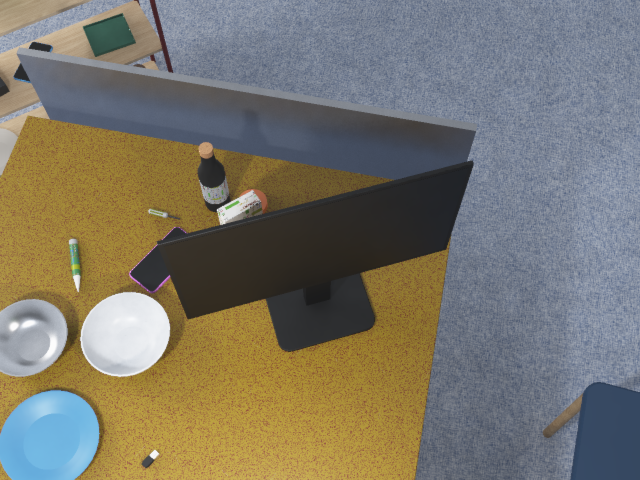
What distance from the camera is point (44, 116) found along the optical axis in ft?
9.616

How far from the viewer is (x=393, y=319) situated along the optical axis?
179.3 centimetres

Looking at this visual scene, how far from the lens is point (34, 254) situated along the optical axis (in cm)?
186.3

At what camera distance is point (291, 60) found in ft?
10.039

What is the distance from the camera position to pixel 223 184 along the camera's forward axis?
1.823m

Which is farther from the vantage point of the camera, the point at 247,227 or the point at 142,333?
the point at 142,333

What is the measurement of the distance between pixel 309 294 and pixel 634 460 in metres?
0.905

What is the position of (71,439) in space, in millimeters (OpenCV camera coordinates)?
(-512, 411, 1671)

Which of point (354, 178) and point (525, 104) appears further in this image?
point (525, 104)

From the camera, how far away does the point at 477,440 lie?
242.8cm

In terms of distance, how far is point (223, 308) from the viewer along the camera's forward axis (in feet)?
5.415

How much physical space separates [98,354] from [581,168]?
72.95 inches

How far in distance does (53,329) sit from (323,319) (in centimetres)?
59.0

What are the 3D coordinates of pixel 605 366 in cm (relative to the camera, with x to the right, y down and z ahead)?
(89.0, 39.4, 253.0)

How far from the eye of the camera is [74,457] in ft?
5.424

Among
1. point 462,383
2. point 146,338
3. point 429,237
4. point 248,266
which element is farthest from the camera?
point 462,383
